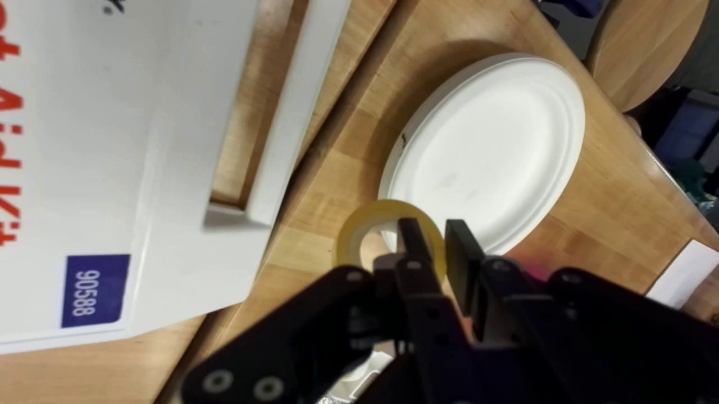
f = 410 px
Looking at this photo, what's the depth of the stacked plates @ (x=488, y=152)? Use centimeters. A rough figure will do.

~27 cm

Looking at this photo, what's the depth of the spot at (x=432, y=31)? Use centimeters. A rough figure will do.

~21 cm

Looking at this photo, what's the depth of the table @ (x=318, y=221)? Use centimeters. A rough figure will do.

~24 cm

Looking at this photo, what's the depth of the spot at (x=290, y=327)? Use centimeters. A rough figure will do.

~10 cm

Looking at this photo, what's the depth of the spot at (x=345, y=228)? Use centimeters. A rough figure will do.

~18 cm

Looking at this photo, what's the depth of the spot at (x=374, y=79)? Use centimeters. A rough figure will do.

~21 cm

